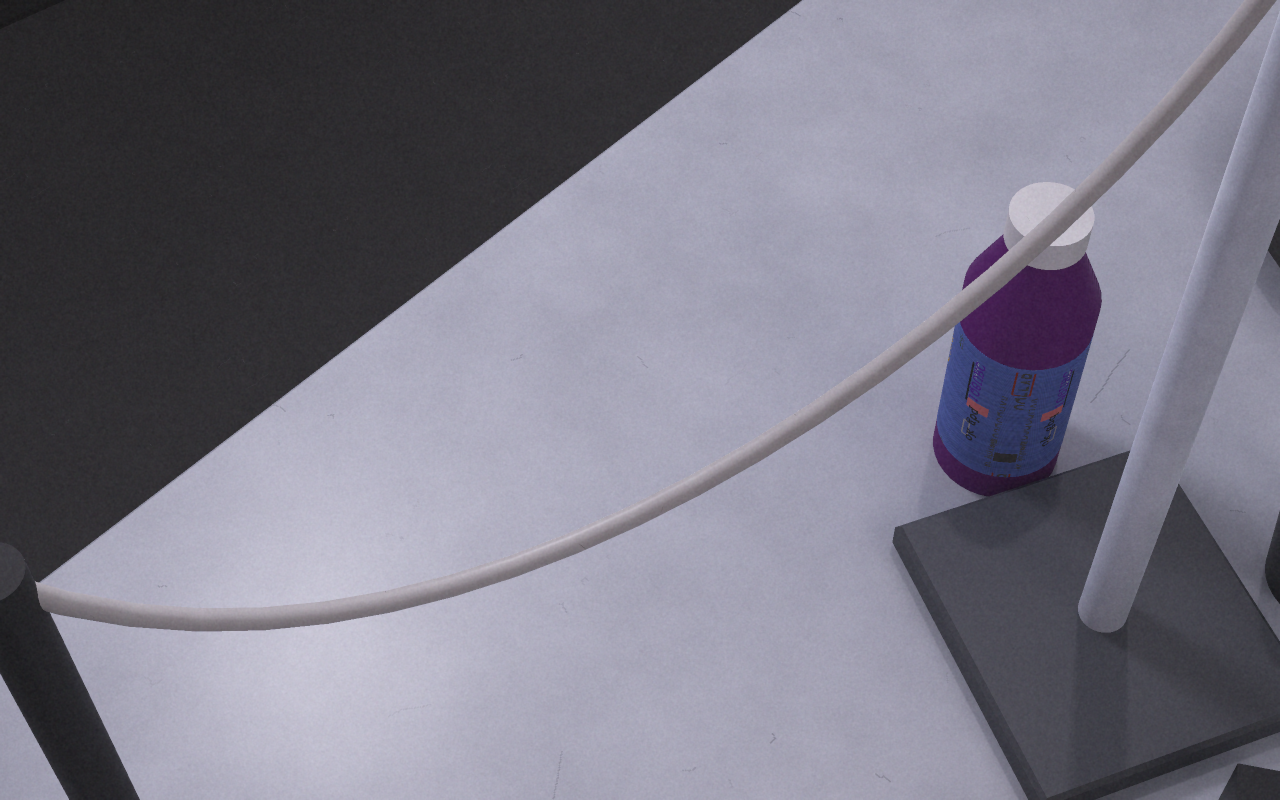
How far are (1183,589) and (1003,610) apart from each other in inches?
2.76

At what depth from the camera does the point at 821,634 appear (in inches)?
30.32

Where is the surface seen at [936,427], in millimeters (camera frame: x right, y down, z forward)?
(120, 11, 812)

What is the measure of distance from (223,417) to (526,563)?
1.33 m

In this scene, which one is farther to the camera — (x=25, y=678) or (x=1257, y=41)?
(x=1257, y=41)

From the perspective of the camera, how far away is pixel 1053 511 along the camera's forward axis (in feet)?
2.58

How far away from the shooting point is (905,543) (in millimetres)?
778

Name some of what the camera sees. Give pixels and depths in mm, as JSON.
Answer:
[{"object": "bottle", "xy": [1019, 355], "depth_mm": 732}]

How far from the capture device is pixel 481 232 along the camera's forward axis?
1.99 metres

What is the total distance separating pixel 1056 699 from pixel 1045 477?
0.11m

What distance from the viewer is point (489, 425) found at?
829mm

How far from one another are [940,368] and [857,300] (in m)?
0.05

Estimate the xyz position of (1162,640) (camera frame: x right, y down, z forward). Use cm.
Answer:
(19.6, 9.0, 75.1)

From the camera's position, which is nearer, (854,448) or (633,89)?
(854,448)

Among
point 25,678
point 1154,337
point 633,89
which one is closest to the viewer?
point 25,678

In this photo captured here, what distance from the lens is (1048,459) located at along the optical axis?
79.5 cm

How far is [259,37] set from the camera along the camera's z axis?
215.6 cm

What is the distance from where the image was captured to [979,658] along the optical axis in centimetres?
74.7
